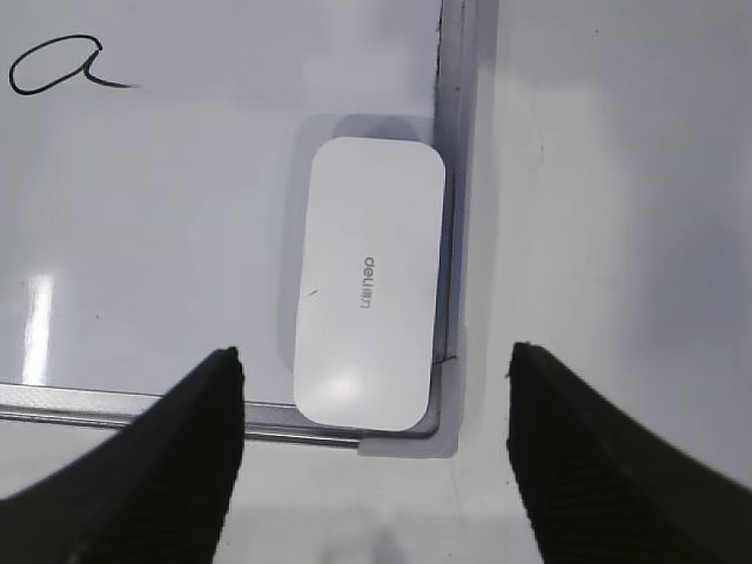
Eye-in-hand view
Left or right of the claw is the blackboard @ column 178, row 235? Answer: The answer is left.
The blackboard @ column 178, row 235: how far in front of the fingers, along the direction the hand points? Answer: 18.1 centimeters.
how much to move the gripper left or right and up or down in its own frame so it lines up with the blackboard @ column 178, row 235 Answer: Move 9.8 centimeters left and 3.9 centimeters down.
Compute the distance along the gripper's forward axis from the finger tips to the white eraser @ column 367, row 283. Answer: The white eraser @ column 367, row 283: 13.2 centimeters.
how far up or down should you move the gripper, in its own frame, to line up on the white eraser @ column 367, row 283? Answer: Move the gripper 4.3 centimeters down.
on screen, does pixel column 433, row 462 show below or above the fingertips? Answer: In the photo, pixel column 433, row 462 is below the fingertips.
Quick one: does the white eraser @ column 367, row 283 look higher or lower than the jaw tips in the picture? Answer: In the picture, the white eraser @ column 367, row 283 appears higher than the jaw tips.
